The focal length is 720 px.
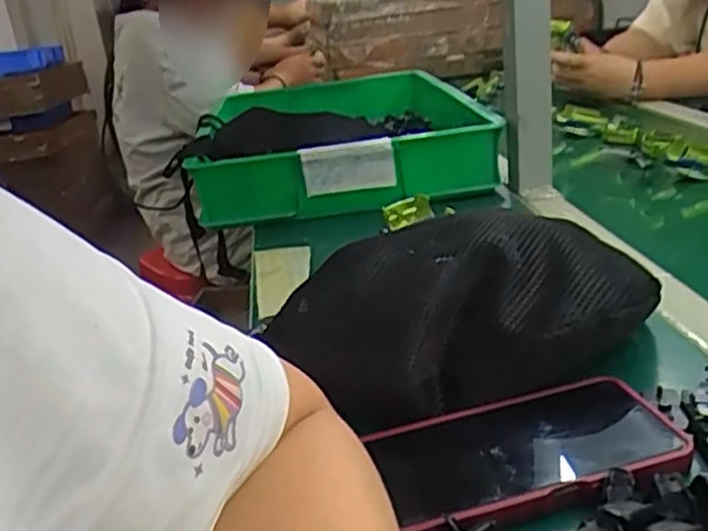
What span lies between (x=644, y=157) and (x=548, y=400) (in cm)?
47.8

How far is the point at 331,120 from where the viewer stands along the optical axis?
0.835 metres

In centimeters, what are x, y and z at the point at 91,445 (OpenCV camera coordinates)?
(-8.3, 5.6, 22.7)

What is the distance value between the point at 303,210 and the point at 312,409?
0.488 meters

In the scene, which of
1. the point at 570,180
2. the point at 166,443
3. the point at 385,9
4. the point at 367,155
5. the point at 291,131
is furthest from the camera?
the point at 385,9

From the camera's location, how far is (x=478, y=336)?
0.425 meters

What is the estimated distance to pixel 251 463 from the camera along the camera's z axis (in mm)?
280

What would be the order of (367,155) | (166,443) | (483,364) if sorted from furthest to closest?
(367,155)
(483,364)
(166,443)

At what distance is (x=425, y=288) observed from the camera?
44.7cm

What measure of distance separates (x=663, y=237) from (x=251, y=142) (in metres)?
0.529

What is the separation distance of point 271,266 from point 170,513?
1.470 ft

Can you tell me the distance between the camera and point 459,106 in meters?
0.916

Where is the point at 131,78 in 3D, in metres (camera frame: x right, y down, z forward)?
(-0.402, -0.337, 1.302)

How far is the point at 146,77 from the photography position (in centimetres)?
128.5

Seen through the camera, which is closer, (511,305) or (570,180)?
(511,305)

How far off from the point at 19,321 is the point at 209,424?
8.2 cm

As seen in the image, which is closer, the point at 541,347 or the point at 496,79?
the point at 541,347

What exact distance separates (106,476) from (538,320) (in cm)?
26.4

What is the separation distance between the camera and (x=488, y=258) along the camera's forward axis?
1.436 feet

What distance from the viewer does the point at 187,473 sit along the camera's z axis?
10.05 inches

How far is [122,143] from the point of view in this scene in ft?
4.480

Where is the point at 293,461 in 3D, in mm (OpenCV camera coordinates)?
(-24, 78, 288)

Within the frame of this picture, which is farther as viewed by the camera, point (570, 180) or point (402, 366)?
point (570, 180)
